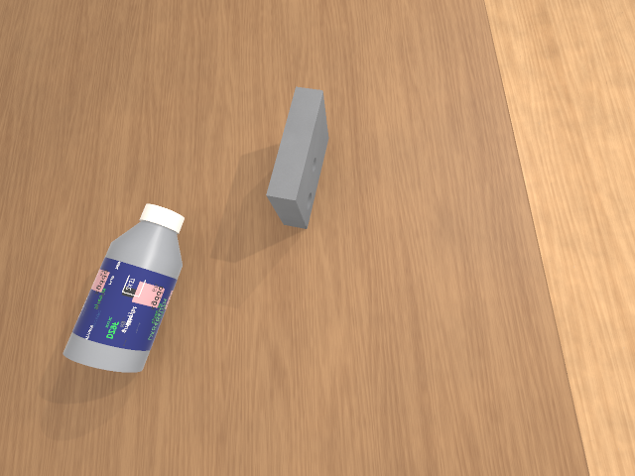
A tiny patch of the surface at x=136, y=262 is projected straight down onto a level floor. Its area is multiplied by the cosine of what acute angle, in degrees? 21 deg.
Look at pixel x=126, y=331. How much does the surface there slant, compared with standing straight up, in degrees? 45 deg.
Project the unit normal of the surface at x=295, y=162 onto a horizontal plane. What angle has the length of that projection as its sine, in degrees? 0 deg.
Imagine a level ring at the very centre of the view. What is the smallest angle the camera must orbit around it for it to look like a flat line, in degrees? 74 deg.
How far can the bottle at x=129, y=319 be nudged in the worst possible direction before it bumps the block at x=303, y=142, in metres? 0.075 m.
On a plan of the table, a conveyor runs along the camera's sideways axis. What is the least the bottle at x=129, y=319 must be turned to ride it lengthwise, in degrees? 74 deg.
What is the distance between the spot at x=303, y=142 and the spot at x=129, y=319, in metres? 0.168 m.
